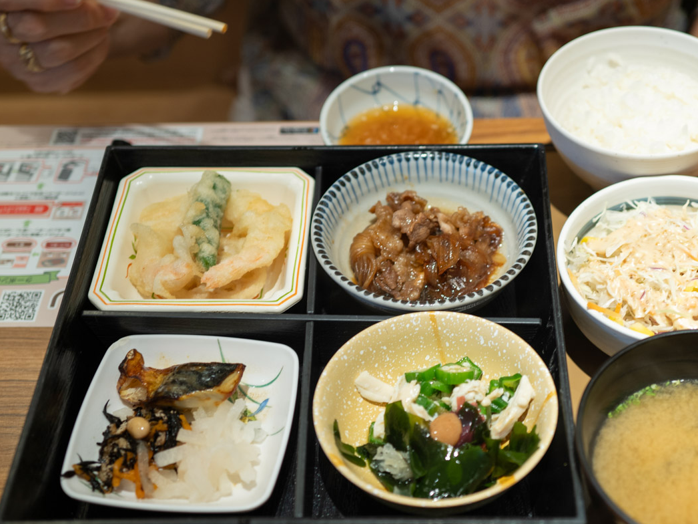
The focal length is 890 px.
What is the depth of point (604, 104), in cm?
52.0
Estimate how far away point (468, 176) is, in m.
0.497
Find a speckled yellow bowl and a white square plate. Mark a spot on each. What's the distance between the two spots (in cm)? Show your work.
Speckled yellow bowl: pixel (419, 354), depth ≈ 42.9 cm
White square plate: pixel (181, 350), depth ≈ 43.3 cm
Difference in the image plane ≈ 11.6 cm
Depth difference = 43.3 - 42.9 = 0.4 cm
Distance = √(difference in the image plane² + depth difference²) = √(11.6² + 0.4²) = 11.6 cm
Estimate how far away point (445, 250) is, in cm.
45.6
